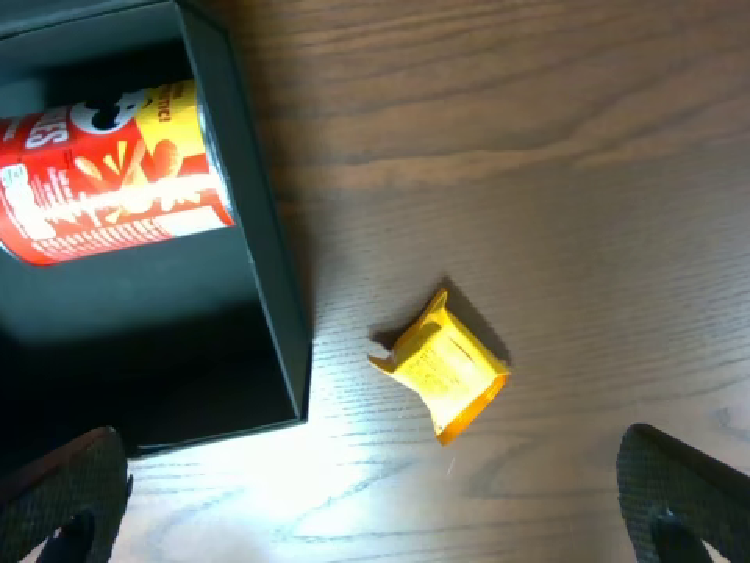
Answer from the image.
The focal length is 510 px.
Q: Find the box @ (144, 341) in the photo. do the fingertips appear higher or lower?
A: Lower
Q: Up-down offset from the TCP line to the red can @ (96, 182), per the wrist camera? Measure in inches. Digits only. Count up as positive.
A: +0.9
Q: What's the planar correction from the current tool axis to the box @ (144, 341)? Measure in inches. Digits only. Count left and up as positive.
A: +5.2, -3.4
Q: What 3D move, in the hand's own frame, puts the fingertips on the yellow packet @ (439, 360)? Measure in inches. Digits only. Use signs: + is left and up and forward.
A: -1.6, -3.6, +6.7
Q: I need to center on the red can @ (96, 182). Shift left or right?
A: left
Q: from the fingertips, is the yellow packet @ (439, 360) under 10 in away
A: Yes
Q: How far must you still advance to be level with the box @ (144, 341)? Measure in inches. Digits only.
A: 7.2
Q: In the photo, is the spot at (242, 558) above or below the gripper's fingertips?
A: Below
